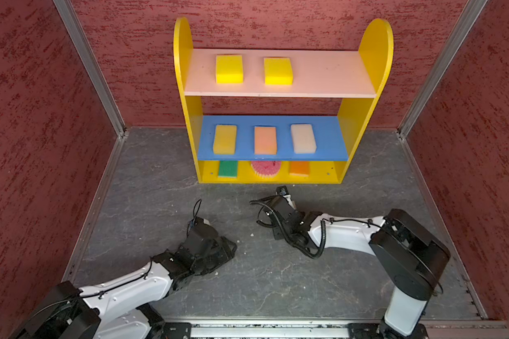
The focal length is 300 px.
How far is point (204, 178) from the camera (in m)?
1.064
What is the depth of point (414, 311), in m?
0.572
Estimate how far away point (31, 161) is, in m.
0.764
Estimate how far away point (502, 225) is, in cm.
79.2
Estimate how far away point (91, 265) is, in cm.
87.0
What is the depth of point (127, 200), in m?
1.018
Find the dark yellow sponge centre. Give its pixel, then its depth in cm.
(225, 141), 98.0 cm
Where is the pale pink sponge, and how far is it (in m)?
(304, 137), 0.991 m
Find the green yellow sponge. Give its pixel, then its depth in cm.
(227, 168), 107.1 cm
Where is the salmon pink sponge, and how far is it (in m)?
(265, 137), 0.983 m
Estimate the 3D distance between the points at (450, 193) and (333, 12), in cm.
71.3
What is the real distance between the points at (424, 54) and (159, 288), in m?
1.068
